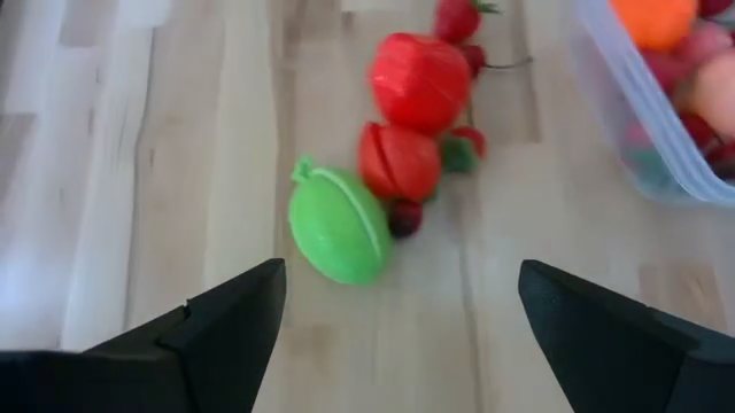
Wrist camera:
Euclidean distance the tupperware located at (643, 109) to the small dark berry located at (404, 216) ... 128 millimeters
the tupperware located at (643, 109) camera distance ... 176 millimeters
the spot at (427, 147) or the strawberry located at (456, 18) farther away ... the strawberry located at (456, 18)
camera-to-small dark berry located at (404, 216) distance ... 213 millimeters
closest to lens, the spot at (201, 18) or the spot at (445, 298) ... the spot at (445, 298)
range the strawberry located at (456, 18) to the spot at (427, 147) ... 98 millimeters
